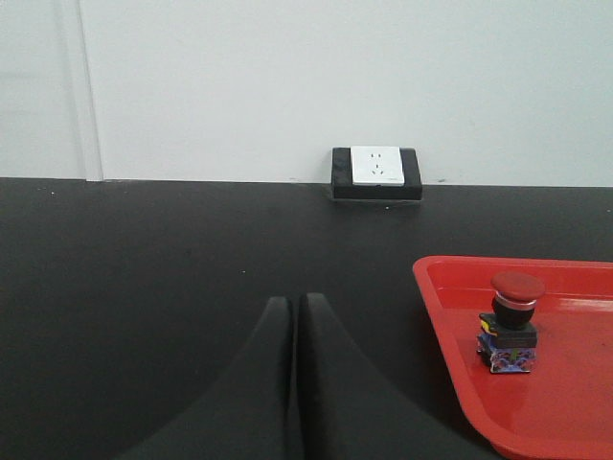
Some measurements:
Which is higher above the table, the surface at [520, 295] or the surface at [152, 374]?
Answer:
the surface at [520, 295]
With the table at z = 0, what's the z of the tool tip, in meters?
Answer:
0.191 meters
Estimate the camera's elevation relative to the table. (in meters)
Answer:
0.261 meters
